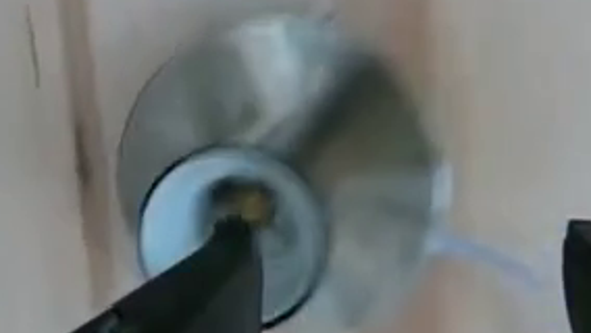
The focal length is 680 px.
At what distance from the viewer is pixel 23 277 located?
0.241m

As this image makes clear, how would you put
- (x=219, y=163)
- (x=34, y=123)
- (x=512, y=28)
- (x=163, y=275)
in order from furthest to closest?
(x=34, y=123), (x=512, y=28), (x=219, y=163), (x=163, y=275)

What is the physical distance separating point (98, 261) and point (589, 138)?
6.58 inches

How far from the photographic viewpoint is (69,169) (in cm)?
23.2

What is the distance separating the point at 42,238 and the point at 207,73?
3.19 inches

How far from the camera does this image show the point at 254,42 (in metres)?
0.214

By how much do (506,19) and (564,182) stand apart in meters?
0.055

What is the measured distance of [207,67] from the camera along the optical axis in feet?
0.712

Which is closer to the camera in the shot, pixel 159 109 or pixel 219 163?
pixel 219 163

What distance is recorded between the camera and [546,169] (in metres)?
0.211

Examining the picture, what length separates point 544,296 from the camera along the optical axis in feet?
0.714

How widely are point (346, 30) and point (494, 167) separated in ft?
0.212

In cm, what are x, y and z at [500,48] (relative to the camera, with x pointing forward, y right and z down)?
(20.7, 6.5, -3.7)

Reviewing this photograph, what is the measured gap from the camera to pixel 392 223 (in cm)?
21.8

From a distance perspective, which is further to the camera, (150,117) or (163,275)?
(150,117)

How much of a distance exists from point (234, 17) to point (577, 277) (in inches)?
5.85

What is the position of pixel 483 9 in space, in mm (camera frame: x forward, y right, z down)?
(205, 59, -49)

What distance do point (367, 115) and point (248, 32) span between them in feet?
0.151

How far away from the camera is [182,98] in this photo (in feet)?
0.721

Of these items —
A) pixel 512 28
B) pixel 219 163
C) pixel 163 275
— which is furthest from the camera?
pixel 512 28

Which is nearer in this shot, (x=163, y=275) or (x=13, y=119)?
(x=163, y=275)

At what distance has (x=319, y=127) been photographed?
21.3 centimetres

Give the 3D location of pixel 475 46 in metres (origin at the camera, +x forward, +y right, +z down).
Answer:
(0.208, 0.057, -0.038)
